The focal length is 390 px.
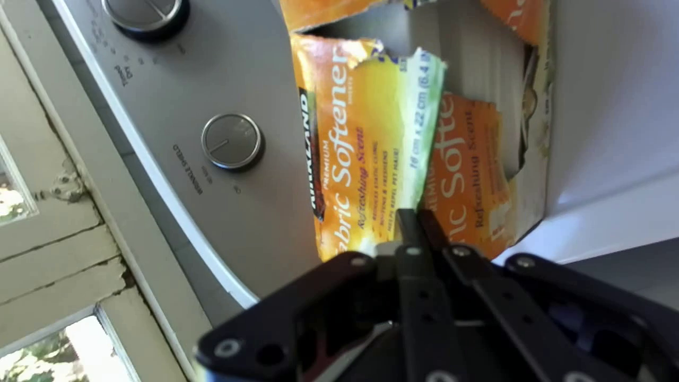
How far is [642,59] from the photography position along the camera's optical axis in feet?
0.69

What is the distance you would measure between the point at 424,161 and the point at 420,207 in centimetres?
2.2

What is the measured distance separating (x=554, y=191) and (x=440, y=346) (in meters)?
0.23

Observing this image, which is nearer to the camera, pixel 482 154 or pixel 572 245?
pixel 482 154

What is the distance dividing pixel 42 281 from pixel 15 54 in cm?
28.9

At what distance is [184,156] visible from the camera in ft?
1.07

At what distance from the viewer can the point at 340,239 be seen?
0.692ft

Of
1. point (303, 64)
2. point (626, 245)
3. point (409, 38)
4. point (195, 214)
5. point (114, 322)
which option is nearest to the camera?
point (409, 38)

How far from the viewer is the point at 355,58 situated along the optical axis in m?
0.16

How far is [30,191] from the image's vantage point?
1.549 ft

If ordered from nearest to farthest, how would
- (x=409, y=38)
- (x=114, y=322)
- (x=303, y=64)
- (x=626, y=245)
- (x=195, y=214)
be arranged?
1. (x=409, y=38)
2. (x=303, y=64)
3. (x=626, y=245)
4. (x=195, y=214)
5. (x=114, y=322)

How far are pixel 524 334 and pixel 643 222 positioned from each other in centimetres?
20.9

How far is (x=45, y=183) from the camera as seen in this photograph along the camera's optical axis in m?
0.48

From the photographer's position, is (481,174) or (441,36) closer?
(441,36)

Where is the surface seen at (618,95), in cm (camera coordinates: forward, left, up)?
(22.3, -15.8, 5.5)

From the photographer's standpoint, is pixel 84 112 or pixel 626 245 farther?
pixel 84 112

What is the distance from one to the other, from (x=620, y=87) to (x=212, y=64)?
0.31 m

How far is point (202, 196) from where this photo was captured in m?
0.32

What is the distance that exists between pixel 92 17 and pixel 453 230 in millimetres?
361

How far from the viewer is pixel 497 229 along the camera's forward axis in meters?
0.21

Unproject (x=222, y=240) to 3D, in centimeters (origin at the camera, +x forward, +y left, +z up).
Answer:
(32.2, 9.9, -3.9)

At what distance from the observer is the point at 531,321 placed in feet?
0.29

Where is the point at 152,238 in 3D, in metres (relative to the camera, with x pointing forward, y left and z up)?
(0.495, 0.241, -0.059)
